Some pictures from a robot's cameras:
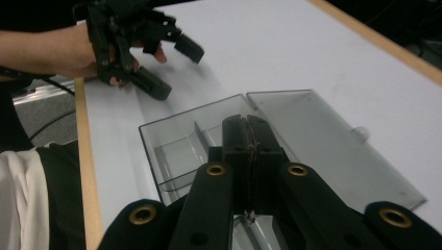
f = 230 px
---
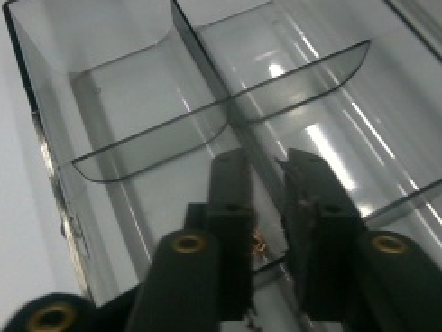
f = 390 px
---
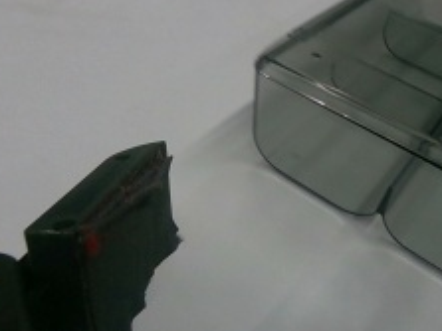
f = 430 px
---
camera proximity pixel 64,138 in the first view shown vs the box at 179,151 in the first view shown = the box at 179,151 in the first view shown
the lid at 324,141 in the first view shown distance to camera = 28.0 centimetres
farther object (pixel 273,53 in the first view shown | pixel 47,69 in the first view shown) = pixel 273,53 in the first view shown
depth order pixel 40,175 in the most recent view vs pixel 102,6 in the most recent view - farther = pixel 102,6 in the most recent view
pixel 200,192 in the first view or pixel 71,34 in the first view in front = pixel 200,192 in the first view
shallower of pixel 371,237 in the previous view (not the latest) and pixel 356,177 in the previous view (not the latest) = pixel 371,237 in the previous view (not the latest)
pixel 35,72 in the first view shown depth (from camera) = 31.4 centimetres
